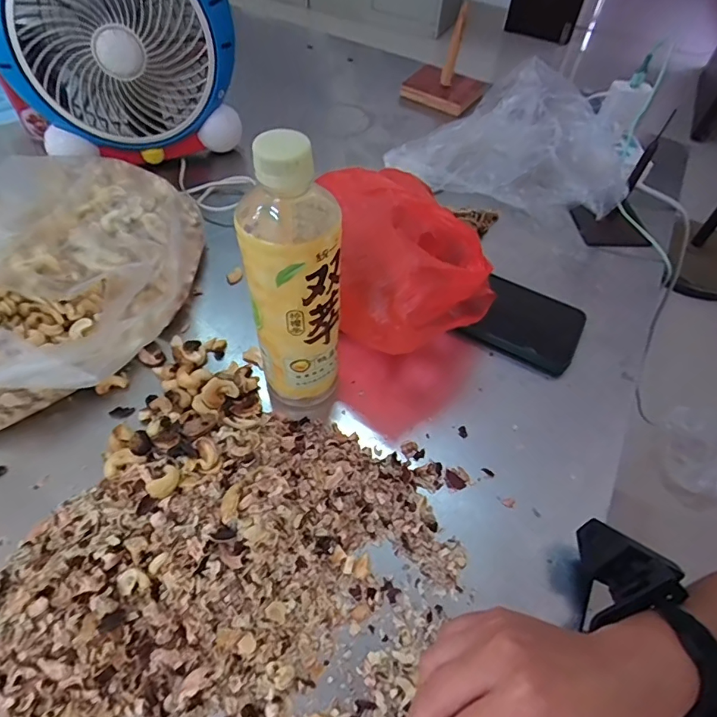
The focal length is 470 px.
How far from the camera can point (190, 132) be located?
0.574 meters

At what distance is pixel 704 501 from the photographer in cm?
119.4

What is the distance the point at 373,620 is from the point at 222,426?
172mm

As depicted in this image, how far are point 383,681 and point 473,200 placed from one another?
0.496m

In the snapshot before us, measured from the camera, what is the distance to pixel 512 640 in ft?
0.738

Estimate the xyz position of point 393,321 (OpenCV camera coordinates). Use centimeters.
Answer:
(2.5, -2.7, 33.4)

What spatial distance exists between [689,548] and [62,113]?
1.495 m

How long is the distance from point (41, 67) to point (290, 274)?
437 mm

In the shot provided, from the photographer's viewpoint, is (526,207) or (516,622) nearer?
(516,622)

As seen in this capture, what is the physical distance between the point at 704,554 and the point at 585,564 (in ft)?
3.747

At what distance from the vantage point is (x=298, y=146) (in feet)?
0.781

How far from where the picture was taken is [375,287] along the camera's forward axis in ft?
1.132

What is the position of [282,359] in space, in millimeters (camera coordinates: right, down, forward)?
(-54, 1, 339)

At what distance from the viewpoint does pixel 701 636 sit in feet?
0.853

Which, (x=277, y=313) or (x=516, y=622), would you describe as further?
(x=277, y=313)

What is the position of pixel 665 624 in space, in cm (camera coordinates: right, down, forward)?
(17.1, 14.8, 26.3)

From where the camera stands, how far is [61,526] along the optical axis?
31.9 centimetres

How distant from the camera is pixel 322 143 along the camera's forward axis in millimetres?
752

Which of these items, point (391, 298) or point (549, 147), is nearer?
point (391, 298)

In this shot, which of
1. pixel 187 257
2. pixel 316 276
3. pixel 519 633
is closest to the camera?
pixel 519 633

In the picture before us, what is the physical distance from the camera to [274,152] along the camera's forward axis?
0.233 meters

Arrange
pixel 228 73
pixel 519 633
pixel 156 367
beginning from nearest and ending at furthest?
pixel 519 633
pixel 156 367
pixel 228 73

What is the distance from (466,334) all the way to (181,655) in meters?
0.334
